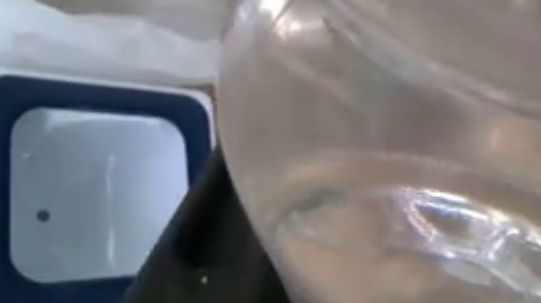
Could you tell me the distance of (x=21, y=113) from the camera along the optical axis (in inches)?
10.37

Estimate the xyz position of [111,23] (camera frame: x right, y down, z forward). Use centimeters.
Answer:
(-6.2, -5.2, 28.0)

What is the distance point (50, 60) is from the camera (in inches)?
10.53

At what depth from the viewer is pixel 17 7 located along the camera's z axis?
0.820ft

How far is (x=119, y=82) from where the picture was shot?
28.6 cm

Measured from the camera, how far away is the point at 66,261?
261 millimetres

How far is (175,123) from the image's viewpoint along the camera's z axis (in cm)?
30.0

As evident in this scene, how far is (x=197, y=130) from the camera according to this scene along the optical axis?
0.307 meters

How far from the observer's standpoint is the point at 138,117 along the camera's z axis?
0.291 meters

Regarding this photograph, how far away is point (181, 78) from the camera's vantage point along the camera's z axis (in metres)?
0.300
